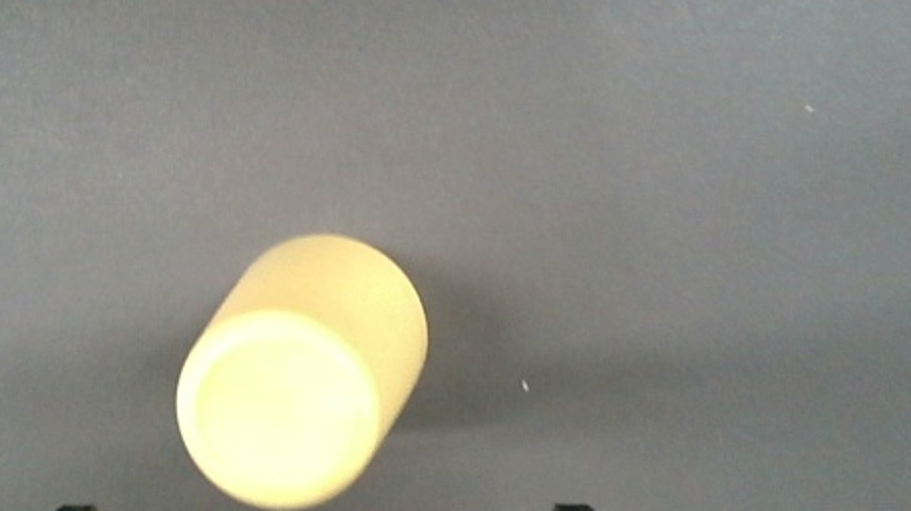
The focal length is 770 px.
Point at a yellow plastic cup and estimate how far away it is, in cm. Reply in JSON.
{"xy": [301, 372], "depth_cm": 20.3}
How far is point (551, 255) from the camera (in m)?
0.28
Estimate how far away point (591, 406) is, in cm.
28.3
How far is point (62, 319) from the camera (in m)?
0.30
